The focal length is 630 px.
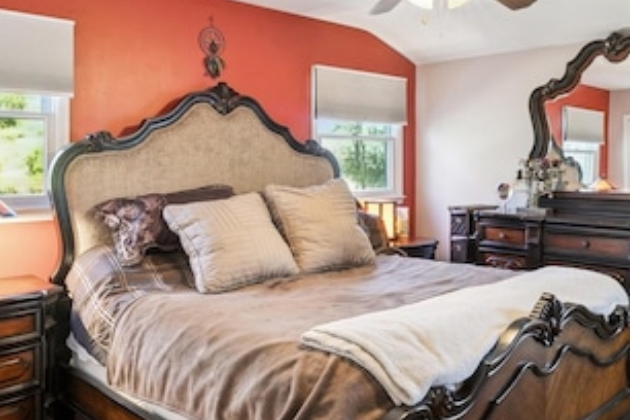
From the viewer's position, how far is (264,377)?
2.02 meters

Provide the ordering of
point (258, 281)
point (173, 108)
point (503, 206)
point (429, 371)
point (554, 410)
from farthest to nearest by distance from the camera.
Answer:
point (503, 206)
point (173, 108)
point (258, 281)
point (554, 410)
point (429, 371)

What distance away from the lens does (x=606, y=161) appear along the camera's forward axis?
13.5ft

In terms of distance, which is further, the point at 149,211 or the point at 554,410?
the point at 149,211

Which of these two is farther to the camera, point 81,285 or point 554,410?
point 81,285

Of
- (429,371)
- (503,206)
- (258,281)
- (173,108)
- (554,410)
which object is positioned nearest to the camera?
(429,371)

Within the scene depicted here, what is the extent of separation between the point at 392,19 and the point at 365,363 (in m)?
3.34

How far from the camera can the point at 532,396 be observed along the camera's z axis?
232 cm

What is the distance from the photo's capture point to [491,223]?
4.32 meters

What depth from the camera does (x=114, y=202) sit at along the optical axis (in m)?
3.38

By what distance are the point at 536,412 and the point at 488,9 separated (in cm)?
277

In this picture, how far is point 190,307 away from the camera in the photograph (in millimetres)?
2591

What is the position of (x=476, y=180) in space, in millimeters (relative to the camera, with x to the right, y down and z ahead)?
(1283, -248, 4942)

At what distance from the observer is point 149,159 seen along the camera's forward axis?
3627mm

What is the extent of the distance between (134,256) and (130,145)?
72 centimetres

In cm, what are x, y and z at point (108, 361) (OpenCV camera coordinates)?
(-86, 62, 279)

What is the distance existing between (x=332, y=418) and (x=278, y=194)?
191 cm

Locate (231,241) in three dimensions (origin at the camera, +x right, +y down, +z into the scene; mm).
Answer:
(-393, 141, 3086)

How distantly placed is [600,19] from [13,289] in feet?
12.1

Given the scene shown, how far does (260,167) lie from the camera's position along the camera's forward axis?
4098mm

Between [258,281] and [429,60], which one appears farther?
[429,60]

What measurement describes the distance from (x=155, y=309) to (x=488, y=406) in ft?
4.43

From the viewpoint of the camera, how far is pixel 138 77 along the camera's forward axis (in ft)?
12.1
